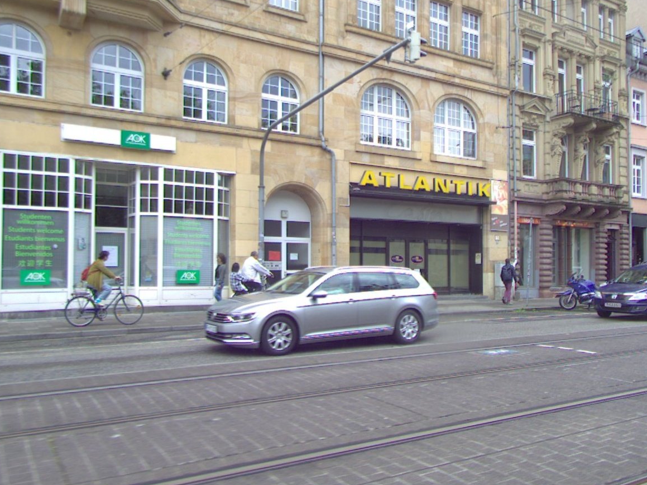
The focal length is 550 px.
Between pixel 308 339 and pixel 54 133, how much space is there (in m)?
9.41

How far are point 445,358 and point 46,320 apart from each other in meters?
10.0

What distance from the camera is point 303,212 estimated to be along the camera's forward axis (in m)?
19.2

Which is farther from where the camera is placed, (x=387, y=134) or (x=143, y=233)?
(x=387, y=134)

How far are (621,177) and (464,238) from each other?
10.1m

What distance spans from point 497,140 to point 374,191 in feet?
22.4

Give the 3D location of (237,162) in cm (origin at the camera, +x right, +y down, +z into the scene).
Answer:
(-268, -240, 1704)

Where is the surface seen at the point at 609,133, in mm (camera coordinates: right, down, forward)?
(14221, -5198, 27864)

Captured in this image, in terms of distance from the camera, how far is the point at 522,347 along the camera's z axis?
8.76 m

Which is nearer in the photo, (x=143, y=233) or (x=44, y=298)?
(x=44, y=298)

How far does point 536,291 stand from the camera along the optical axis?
80.5ft

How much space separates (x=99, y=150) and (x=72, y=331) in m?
5.31

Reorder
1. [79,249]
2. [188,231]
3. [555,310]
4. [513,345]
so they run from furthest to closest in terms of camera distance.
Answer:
[555,310] > [188,231] > [79,249] > [513,345]

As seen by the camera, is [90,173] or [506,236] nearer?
[90,173]

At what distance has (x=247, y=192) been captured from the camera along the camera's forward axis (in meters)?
17.2

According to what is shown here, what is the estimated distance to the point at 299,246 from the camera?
20.0m

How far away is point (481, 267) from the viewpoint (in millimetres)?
22935

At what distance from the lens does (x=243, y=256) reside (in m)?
15.0

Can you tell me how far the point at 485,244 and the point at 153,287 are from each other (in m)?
13.7

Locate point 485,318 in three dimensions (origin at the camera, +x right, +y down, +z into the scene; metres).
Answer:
(4.35, 1.97, 14.83)

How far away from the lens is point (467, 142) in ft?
75.5

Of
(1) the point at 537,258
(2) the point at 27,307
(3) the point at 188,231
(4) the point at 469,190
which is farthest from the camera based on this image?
(1) the point at 537,258

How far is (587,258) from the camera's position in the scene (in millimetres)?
26997
